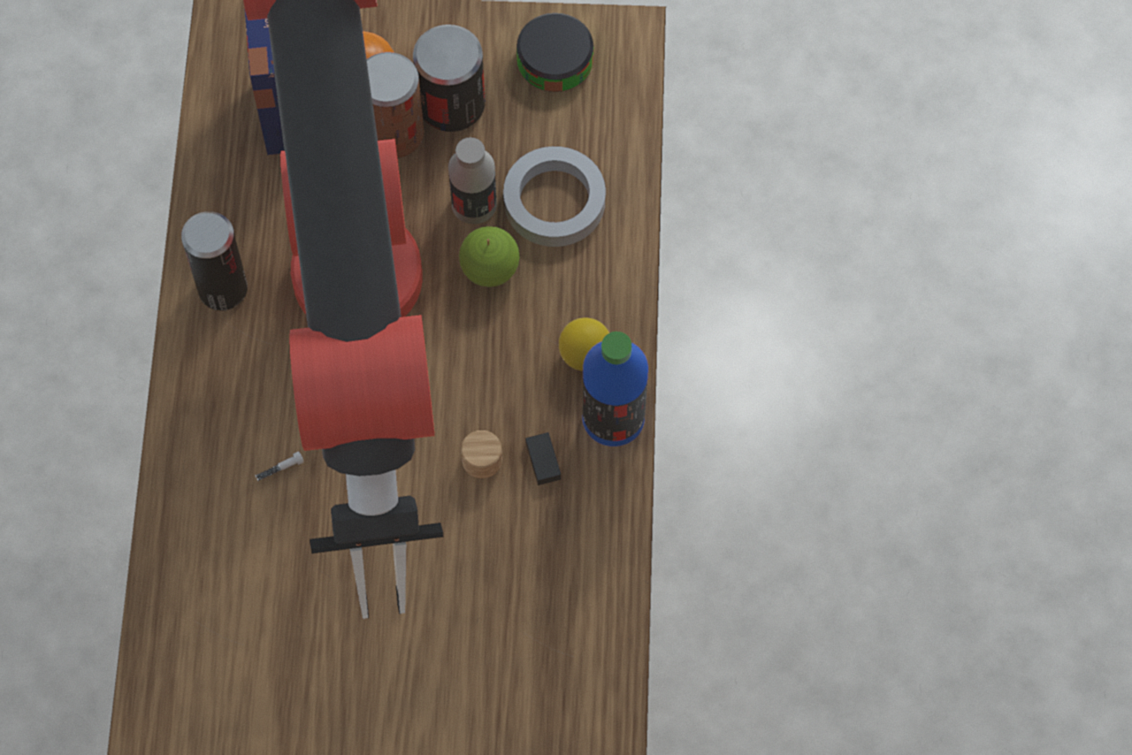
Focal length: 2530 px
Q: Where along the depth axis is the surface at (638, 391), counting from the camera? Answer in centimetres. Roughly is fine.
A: 251
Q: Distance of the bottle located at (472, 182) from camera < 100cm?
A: No
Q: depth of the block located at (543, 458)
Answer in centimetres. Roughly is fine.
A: 260
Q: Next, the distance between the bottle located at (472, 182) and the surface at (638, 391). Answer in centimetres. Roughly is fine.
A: 31
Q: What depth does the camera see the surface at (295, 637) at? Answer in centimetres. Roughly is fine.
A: 254
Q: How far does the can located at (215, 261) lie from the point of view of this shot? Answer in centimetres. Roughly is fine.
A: 257
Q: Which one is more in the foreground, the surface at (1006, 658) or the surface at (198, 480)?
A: surface at (198, 480)
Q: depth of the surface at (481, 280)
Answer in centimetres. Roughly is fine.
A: 266
